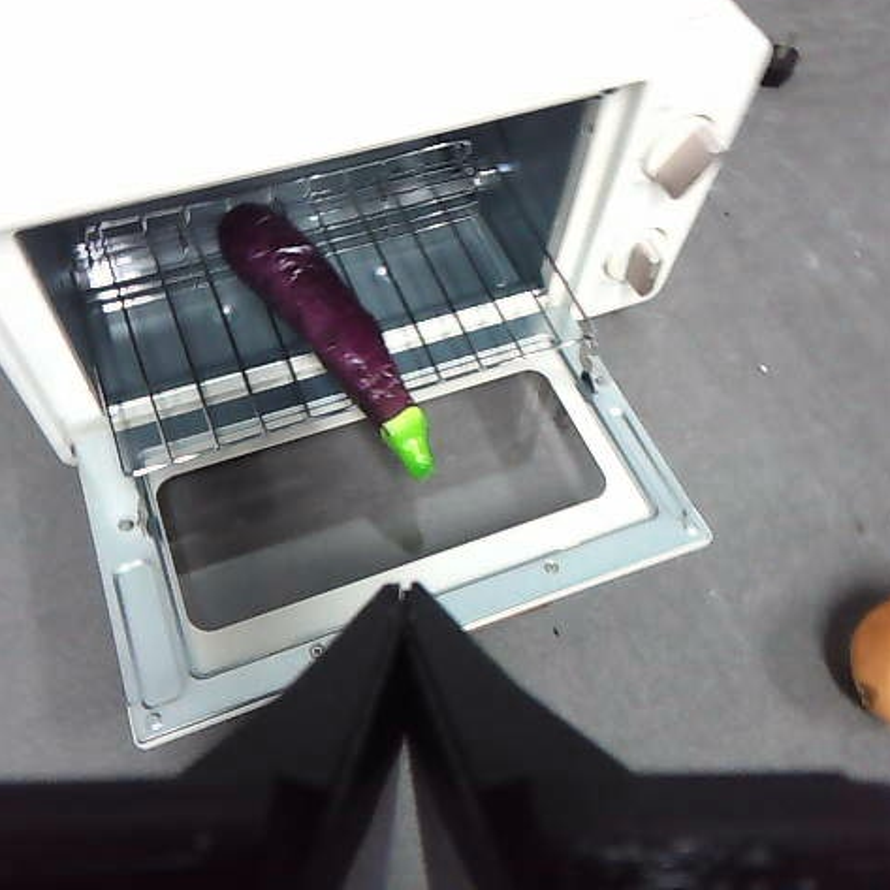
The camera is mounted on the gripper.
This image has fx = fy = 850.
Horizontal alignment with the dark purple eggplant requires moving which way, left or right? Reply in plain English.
In the photo, the dark purple eggplant is found to the left of the gripper.
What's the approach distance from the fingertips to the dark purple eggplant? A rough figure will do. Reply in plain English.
Along the gripper's pointing direction, the dark purple eggplant lies ahead of the fingertips by 0.29 m.
